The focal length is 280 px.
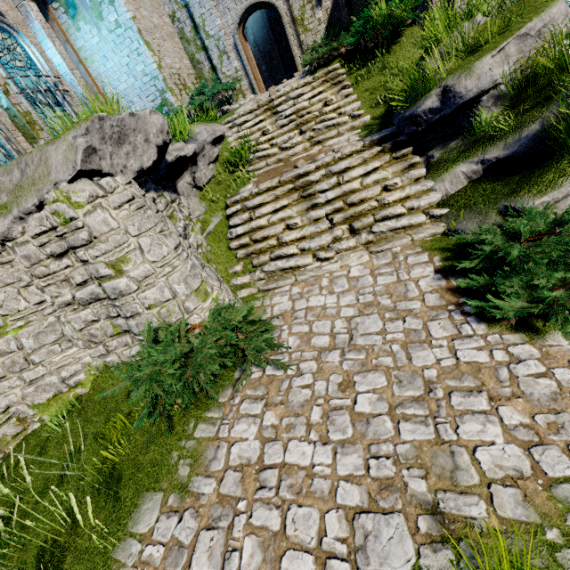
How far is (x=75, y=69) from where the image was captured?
408 inches

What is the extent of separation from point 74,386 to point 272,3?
14608 millimetres

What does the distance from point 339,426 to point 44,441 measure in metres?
5.51

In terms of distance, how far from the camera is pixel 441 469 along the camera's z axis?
282 cm

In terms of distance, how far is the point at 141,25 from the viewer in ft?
33.8

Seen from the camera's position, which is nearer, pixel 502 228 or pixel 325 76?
pixel 502 228

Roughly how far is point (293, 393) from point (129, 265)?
3420 mm

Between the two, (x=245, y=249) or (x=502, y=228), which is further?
(x=245, y=249)

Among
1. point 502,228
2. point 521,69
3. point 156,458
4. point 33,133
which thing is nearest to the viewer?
point 156,458

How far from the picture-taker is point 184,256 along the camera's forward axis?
5.34 m

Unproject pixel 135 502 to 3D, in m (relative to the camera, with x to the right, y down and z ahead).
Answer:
(-1.86, 2.71, 3.55)

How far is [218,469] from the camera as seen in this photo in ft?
11.6

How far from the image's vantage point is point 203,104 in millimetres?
10961

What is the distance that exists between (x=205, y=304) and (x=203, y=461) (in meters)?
2.59

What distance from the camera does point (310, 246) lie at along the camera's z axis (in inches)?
251

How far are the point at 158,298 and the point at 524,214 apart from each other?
6.02 meters

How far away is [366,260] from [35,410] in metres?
7.27

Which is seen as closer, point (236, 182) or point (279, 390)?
point (279, 390)

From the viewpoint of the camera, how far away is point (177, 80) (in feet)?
38.3

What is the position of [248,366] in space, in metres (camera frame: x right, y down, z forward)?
(-0.55, 1.25, 4.38)

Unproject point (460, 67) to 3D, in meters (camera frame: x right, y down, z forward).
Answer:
(3.34, -4.16, 5.45)

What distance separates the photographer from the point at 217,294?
5.64 metres

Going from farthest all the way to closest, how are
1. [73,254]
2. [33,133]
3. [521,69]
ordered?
[33,133], [521,69], [73,254]
